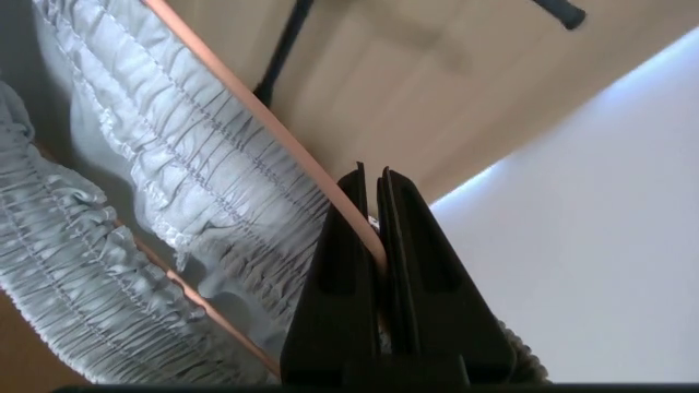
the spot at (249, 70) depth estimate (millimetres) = 776
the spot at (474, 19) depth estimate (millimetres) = 693
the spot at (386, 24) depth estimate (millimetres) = 692
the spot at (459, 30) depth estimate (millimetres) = 716
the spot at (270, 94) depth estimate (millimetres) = 844
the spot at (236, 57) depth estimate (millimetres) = 742
